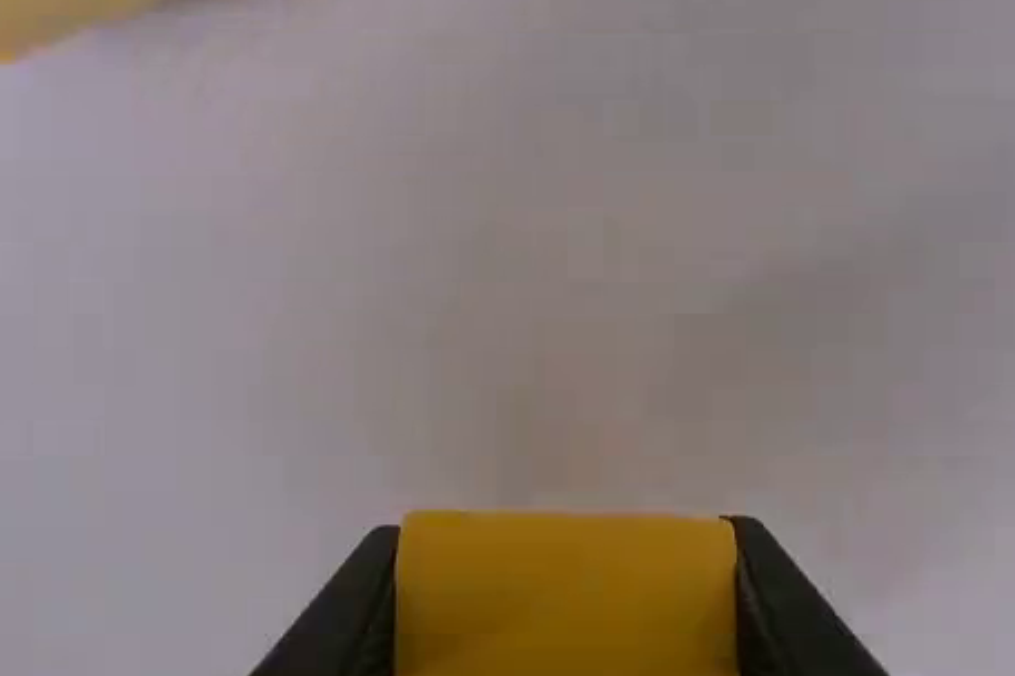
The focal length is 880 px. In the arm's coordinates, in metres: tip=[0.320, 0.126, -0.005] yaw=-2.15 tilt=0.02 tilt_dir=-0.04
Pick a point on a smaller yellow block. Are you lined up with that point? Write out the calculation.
Smaller yellow block: pixel (564, 645)
Spot straight below the gripper: (576, 572)
Offset right in the picture ~ -0.001 m
Offset up in the picture ~ 0.007 m (measured parallel to the ground, though from here the point appears below the landing spot)
Picture right, in the arm's axes = (cos(yaw), sin(yaw)) = (cos(-2.15), sin(-2.15)) = (-0.547, -0.837)
Picture up, in the arm's axes = (-sin(yaw), cos(yaw)) = (0.837, -0.547)
Move = offset right * picture right + offset up * picture up = -0.001 * (-0.547, -0.837) + 0.007 * (0.837, -0.547) = (0.006, -0.003) m
Target = tip + move = (0.320, 0.126) + (0.006, -0.003) = (0.326, 0.123) m
Length of the move = sqrt(0.006**2 + (-0.003)**2) = 0.007 m
Lined up (within 0.02 m)? 0.007 < 0.02, so yes
